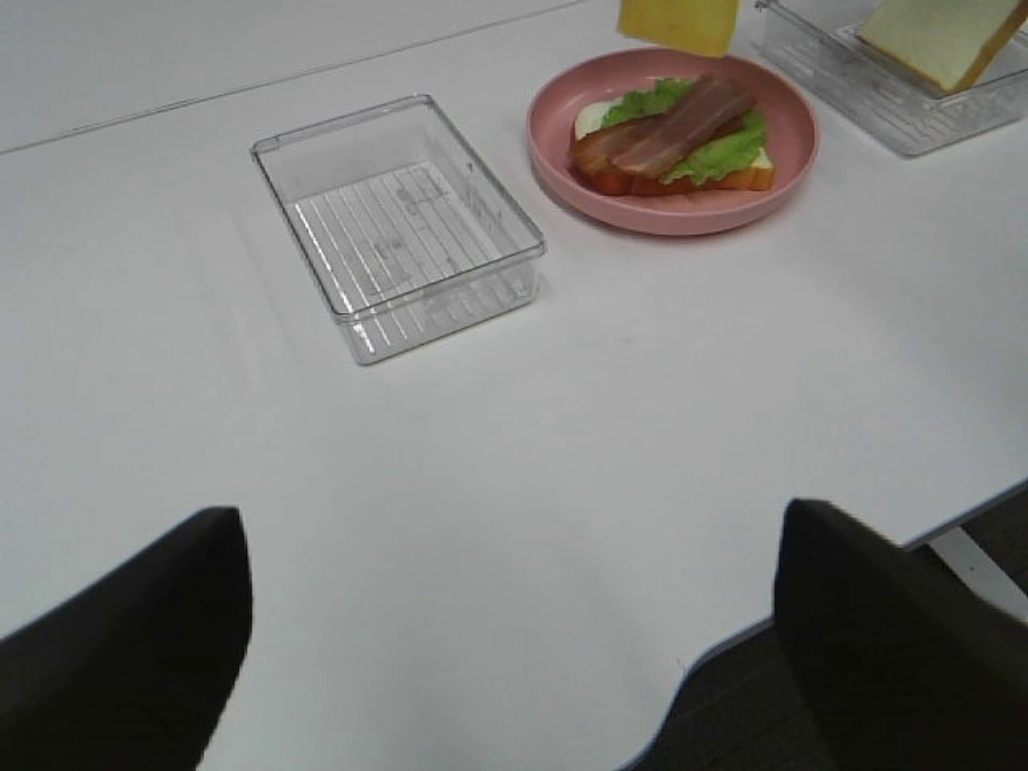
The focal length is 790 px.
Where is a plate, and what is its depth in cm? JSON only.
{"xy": [607, 76], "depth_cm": 63.6}
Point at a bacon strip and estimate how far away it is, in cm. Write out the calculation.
Location: (648, 153)
Edges: (668, 112), (696, 148)
Apparent size = sqrt((696 - 668)^2 + (148 - 112)^2) = 46 px
Actual size ≈ 3.3 cm
Distance = focal length * actual size / apparent size = 790 * 3.3 / 46 = 56.7 cm
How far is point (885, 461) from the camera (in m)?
0.415
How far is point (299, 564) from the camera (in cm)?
39.0
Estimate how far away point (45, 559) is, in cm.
39.7
